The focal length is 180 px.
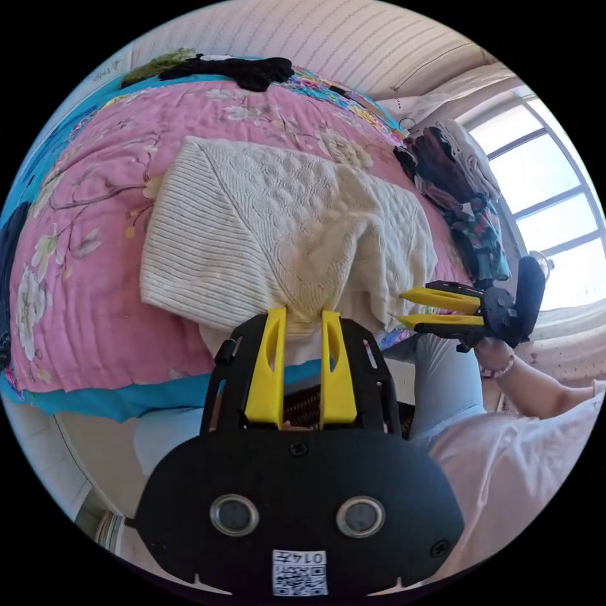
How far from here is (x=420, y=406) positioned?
1.065ft

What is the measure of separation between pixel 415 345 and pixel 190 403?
562 millimetres

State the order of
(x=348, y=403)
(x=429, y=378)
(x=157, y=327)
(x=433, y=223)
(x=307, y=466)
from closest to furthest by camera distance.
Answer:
(x=307, y=466) < (x=348, y=403) < (x=157, y=327) < (x=429, y=378) < (x=433, y=223)

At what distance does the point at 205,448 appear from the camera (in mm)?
42

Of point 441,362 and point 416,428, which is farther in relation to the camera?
point 441,362

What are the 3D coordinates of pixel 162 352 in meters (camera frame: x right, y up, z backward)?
(-0.134, -0.041, -0.131)

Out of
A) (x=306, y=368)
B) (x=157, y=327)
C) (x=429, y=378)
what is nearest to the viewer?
(x=157, y=327)

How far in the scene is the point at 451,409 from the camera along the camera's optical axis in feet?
0.847

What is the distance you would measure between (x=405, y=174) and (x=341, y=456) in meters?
0.735

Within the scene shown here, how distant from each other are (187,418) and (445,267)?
0.640m

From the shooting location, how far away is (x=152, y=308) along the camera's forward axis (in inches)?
4.96

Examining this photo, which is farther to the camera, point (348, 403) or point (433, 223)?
point (433, 223)

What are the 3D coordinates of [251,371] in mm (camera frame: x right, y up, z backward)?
(-25, -28, -75)

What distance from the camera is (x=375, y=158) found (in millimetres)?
376

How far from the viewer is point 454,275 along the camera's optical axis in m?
0.435

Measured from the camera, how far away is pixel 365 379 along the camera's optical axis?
0.074m

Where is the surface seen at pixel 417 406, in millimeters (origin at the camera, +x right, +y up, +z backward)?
(263, -231, -332)

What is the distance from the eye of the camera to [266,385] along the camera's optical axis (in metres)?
0.071

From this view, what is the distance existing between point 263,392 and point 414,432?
393 mm

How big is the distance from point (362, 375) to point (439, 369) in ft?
1.393

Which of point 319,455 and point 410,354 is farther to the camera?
point 410,354

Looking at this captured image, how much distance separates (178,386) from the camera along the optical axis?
0.477 feet

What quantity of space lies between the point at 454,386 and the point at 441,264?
0.312 m
